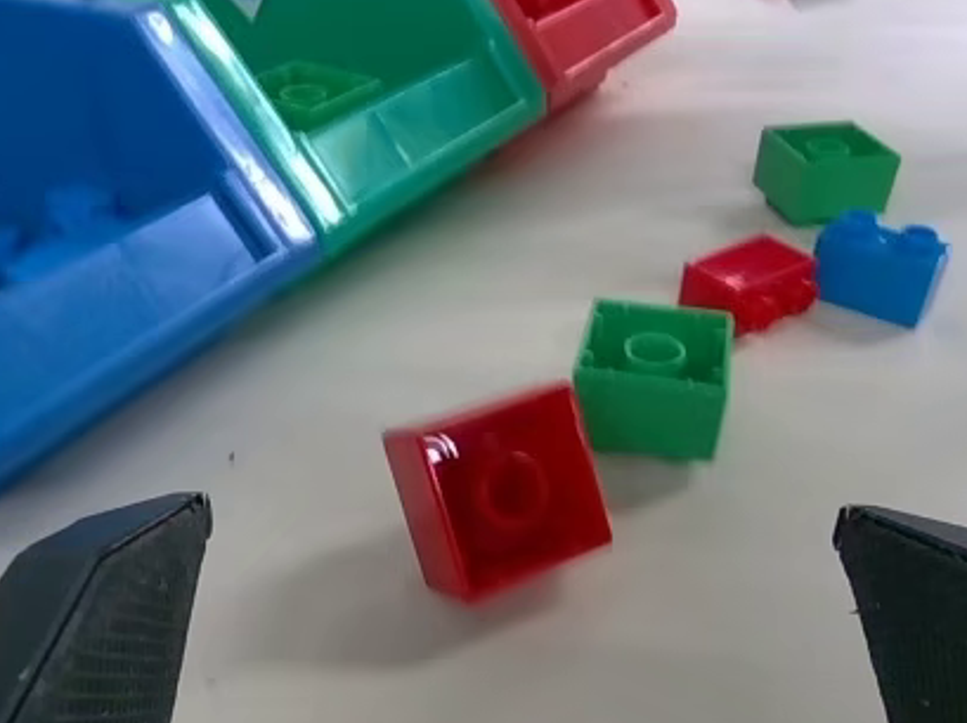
Is the red block seen at (500, 494)'s pixel column index in the image higher than the small blue block seen at (878, 270)'s?
no

Is it wrong to say the red block seen at (500, 494) isn't to the right of the small blue block seen at (878, 270)?
no

If a background remover erased everything farther away than the nearer of the red block seen at (500, 494) and the small blue block seen at (878, 270), would the red block seen at (500, 494) survive?
yes

